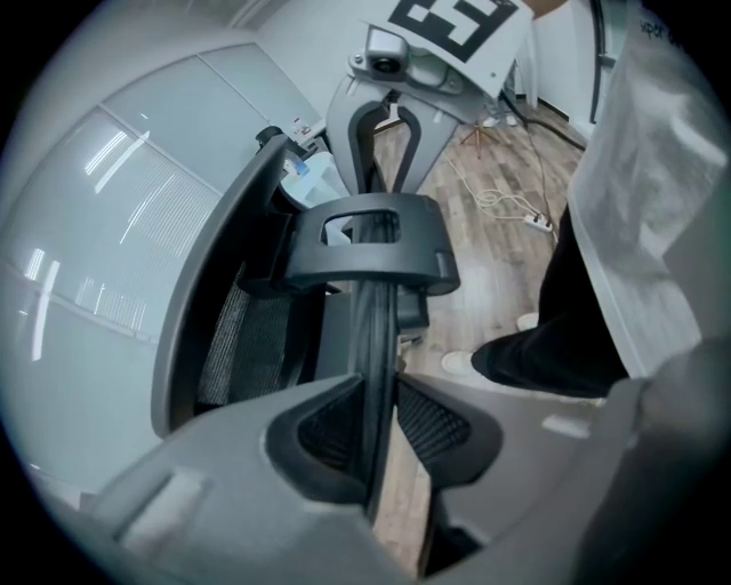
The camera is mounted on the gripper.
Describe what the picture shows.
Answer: A fisheye view shows two grey grippers at a black strap-like piece with a dark plastic loop around it, while someone in a pale top and dark trousers stands to the right on a wood-look floor.
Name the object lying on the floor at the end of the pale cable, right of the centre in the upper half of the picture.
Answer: It is a white power strip.
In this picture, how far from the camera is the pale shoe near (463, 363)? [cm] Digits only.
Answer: 91.4
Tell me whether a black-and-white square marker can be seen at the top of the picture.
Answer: Yes, partly in view.
